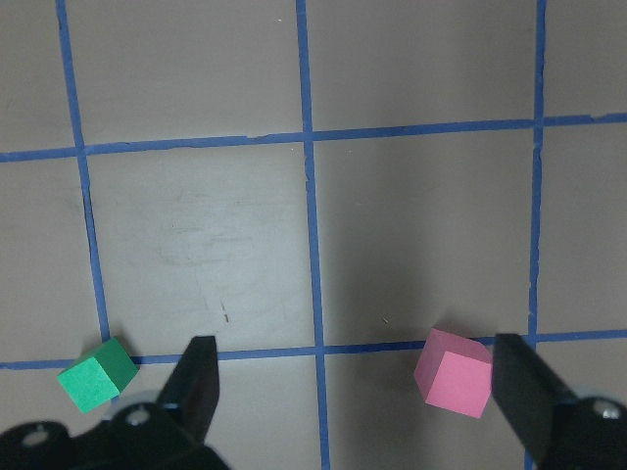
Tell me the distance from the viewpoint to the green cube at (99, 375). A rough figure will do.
0.47 m
